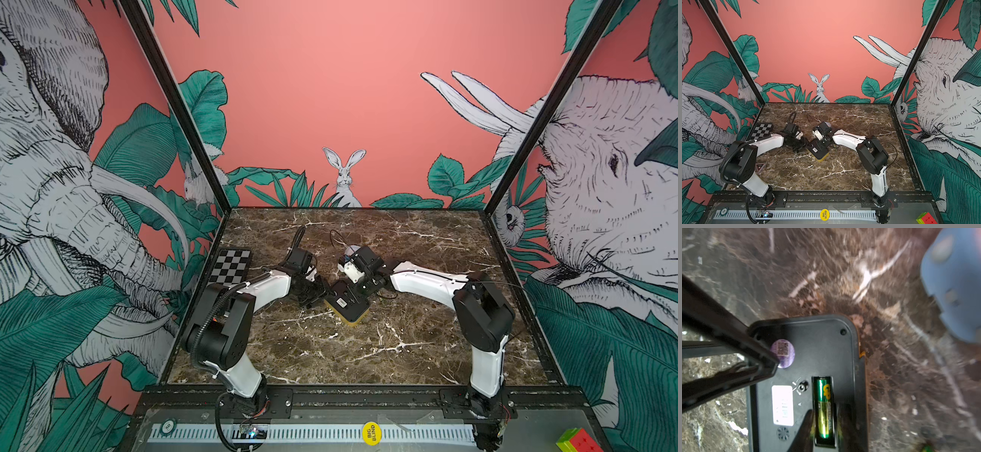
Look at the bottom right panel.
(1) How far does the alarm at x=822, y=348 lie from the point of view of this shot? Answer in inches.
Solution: 4.0 in
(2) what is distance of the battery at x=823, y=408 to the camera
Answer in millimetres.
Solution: 100 mm
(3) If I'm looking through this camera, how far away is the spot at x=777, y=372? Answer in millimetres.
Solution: 106 mm
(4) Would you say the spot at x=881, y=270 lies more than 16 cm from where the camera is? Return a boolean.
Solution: false
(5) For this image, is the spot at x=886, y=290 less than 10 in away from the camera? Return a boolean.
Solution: true
